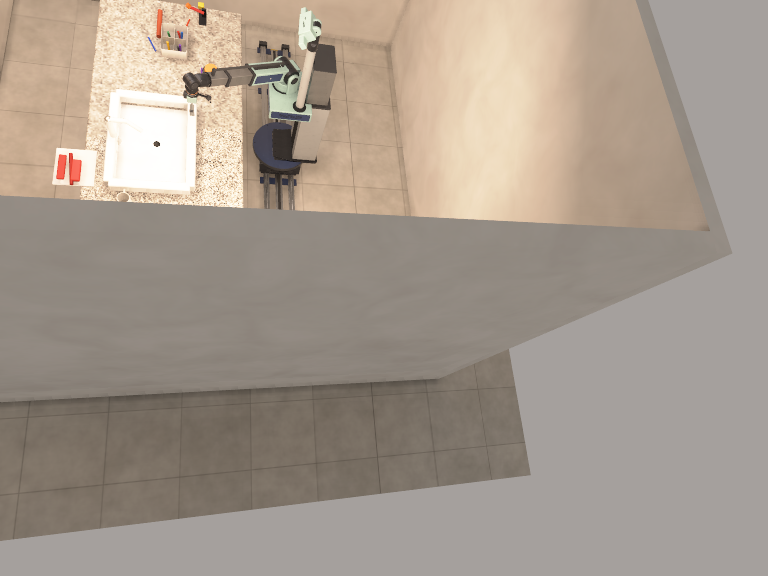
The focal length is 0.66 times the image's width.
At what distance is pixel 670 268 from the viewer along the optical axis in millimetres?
1839

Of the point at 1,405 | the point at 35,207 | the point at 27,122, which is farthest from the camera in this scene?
the point at 27,122

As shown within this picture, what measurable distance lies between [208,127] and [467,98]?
5.686 feet

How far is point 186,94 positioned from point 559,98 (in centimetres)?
203.7

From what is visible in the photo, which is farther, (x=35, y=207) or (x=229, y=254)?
(x=229, y=254)

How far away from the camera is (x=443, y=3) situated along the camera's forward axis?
152.23 inches

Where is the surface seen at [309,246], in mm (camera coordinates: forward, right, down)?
(1345, -197, -110)

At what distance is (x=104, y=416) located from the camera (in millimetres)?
3316

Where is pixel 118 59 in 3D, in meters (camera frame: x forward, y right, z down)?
(3.243, -1.693, -1.457)

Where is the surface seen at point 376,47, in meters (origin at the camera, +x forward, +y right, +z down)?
(5.041, -0.074, -2.383)

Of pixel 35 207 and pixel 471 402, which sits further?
pixel 471 402

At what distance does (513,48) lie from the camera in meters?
2.93

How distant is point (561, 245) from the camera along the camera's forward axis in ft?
5.03

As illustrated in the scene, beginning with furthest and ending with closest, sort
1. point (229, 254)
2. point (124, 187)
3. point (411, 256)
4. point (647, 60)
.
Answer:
point (124, 187) → point (647, 60) → point (411, 256) → point (229, 254)

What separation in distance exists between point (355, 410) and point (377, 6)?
11.714 feet

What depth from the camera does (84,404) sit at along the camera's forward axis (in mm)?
3306

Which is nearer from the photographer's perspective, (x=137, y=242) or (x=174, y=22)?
(x=137, y=242)

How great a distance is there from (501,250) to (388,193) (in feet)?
10.22

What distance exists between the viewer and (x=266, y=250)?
1343 mm

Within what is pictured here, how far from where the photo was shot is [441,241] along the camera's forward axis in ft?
4.64

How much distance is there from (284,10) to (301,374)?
3.33 meters

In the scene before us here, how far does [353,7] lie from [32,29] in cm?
262.7

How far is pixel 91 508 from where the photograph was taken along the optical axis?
3.13m
